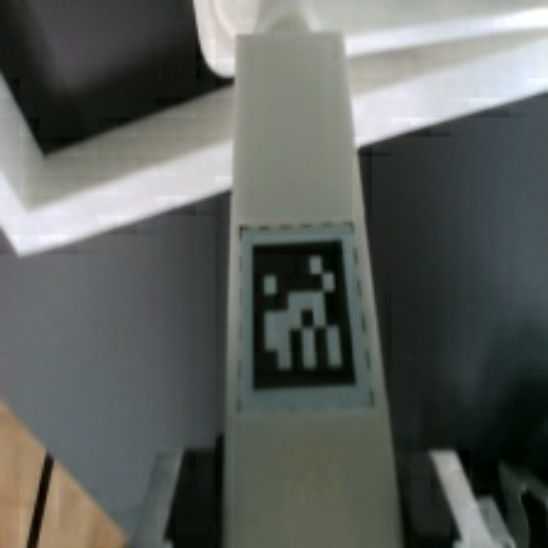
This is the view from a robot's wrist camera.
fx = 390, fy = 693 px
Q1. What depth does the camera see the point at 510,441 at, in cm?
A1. Around 47.5 cm

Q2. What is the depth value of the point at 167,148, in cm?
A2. Around 22.9 cm

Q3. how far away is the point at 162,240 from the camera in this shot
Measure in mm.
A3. Around 294 mm

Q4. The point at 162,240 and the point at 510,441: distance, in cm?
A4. Around 43.4 cm

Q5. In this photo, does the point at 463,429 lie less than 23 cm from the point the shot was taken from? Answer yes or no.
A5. No

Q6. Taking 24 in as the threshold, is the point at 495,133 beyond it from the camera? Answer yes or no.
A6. No

